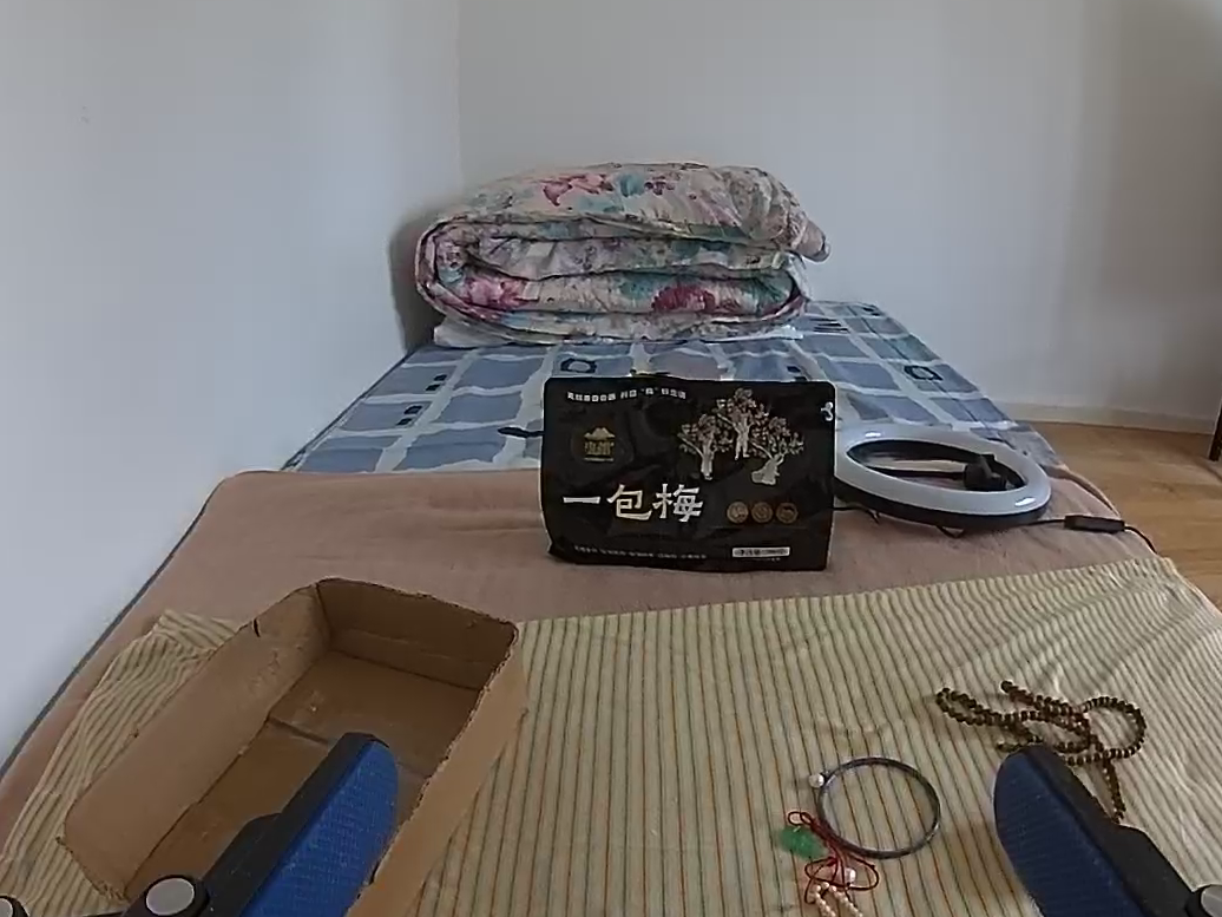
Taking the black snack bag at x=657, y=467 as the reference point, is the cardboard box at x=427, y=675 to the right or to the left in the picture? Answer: Left
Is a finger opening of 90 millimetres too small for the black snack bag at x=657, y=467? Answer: Yes
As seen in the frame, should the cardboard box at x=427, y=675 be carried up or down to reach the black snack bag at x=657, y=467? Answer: Up
